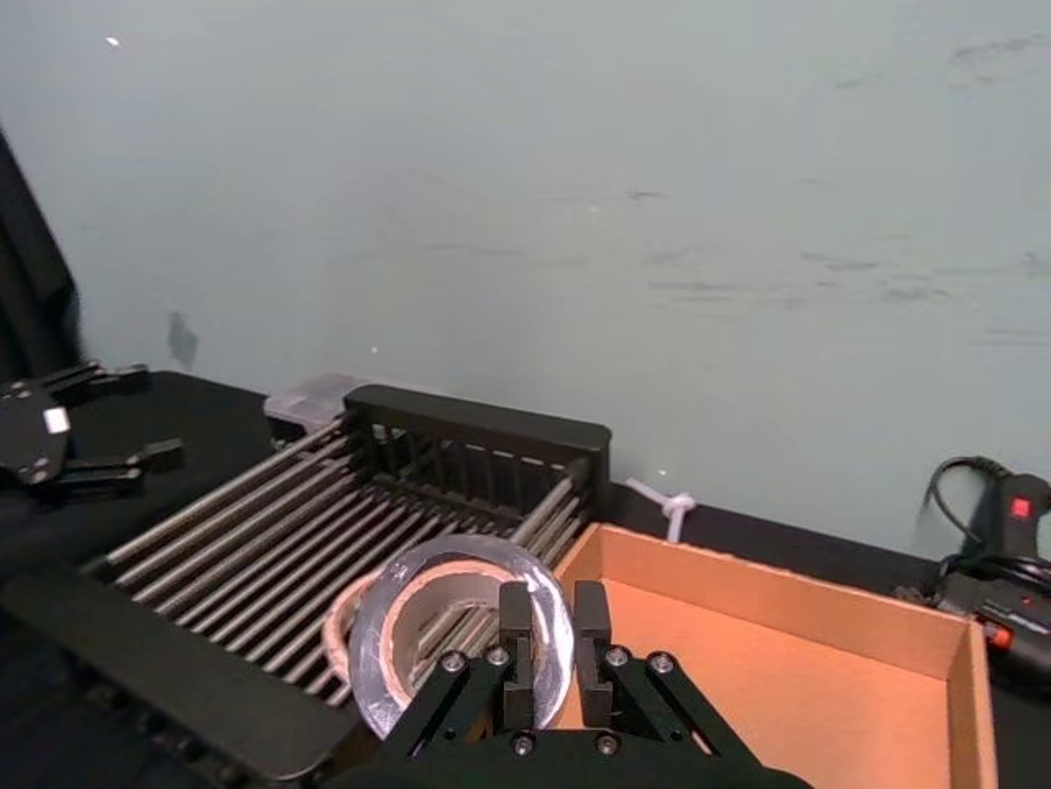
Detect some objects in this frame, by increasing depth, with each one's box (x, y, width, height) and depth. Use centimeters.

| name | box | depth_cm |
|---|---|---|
| orange cardboard box | [557, 524, 440, 265] | 31.9 |
| beige tape roll | [322, 570, 57, 114] | 35.3 |
| black metal dish rack | [3, 386, 608, 400] | 37.8 |
| white plastic hook | [626, 478, 70, 64] | 44.1 |

